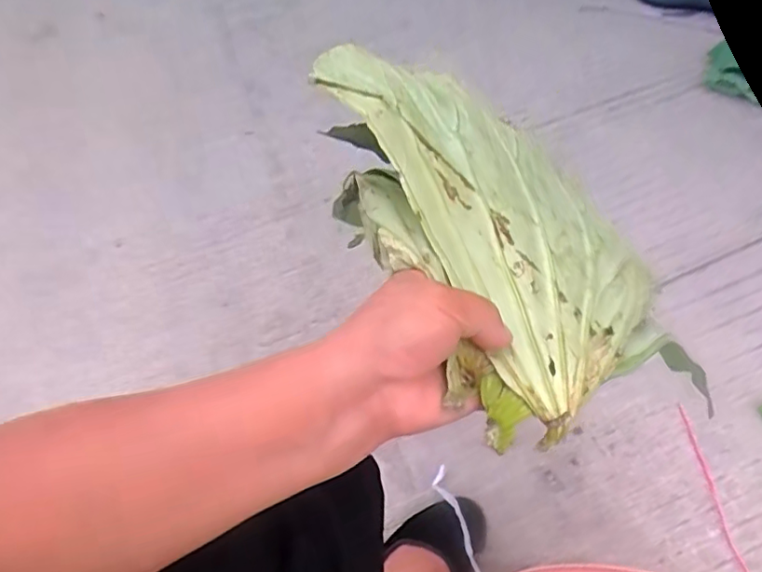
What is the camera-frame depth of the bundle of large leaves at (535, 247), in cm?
39.7
